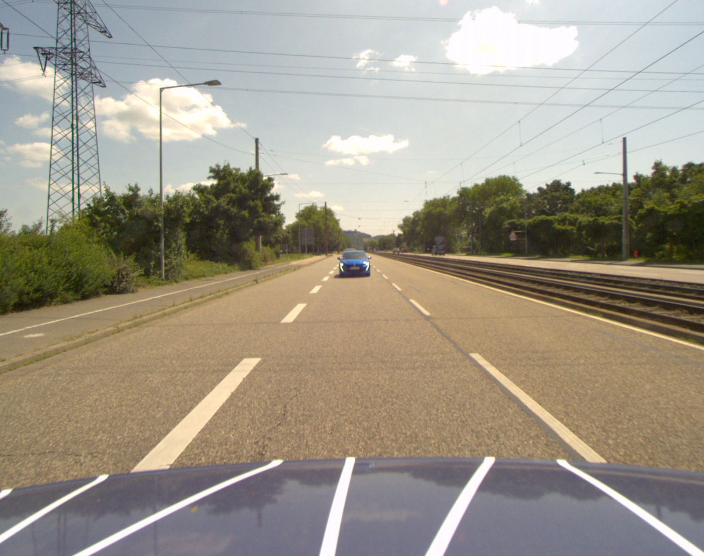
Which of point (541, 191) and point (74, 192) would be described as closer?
point (74, 192)

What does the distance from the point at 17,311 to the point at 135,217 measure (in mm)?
6816

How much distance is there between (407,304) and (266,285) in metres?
10.0

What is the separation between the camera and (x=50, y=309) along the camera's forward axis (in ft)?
36.2

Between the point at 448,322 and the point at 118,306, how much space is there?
9.40 metres

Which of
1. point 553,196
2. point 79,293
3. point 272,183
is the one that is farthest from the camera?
point 553,196

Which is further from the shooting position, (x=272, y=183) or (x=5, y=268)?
(x=272, y=183)

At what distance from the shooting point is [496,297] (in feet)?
42.8

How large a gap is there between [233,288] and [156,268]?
3.32m

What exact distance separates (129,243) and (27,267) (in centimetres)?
770

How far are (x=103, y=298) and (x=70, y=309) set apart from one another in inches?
92.1

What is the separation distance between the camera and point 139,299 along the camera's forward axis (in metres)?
13.4

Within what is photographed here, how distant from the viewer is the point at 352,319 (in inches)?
384

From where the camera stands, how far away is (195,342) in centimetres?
786

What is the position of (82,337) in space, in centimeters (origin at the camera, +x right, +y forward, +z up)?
(-516, 794, -113)

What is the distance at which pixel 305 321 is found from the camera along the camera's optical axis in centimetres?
964

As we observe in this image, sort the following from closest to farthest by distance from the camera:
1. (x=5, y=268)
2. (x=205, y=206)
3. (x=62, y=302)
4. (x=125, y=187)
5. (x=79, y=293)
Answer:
(x=5, y=268)
(x=62, y=302)
(x=79, y=293)
(x=125, y=187)
(x=205, y=206)

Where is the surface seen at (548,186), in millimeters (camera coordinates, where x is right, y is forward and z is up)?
(33895, 70469, 15844)

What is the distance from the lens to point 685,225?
33385 millimetres

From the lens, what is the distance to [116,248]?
58.3ft

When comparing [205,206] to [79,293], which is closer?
[79,293]

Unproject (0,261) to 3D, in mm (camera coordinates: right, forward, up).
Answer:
(-8298, 9679, 393)

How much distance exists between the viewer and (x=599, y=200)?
208ft
